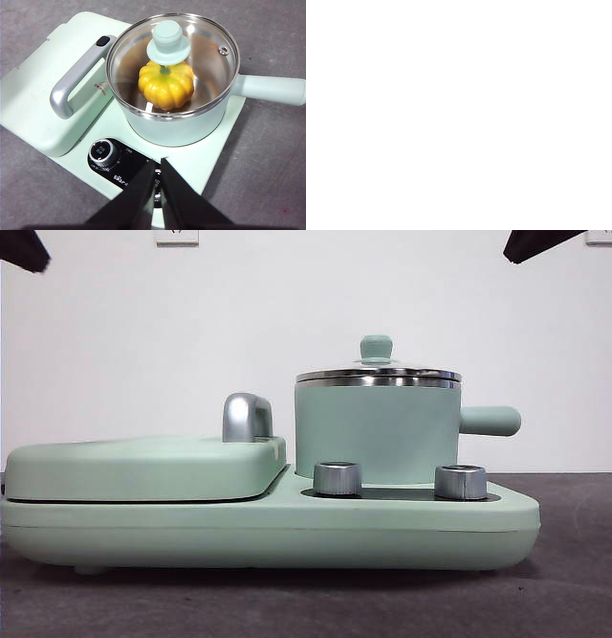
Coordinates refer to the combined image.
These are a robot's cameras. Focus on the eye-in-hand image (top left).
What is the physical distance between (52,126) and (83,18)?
0.23 metres

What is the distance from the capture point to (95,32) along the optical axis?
387 mm

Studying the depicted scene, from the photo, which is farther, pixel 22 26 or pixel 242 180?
pixel 22 26

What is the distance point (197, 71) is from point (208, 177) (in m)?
0.14

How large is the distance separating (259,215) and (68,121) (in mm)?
291

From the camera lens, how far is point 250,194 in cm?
30.7

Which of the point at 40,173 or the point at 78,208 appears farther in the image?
the point at 40,173

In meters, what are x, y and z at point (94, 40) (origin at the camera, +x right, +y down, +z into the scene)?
(-0.108, -0.128, 0.377)

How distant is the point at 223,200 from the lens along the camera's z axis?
12.08 inches

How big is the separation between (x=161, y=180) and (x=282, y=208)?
0.27 m

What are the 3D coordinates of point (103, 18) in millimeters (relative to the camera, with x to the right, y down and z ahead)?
(-99, -177, 404)

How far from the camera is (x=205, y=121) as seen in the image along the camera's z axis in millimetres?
251

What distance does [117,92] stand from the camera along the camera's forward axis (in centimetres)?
25.9

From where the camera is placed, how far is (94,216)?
71 mm

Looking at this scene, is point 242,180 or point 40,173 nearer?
point 242,180

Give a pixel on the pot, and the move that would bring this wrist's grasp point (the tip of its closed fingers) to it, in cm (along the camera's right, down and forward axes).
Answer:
(177, 124), offset (2.1, -1.8, 11.2)

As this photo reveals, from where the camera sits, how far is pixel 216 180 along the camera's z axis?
321 millimetres

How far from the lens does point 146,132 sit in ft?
0.89
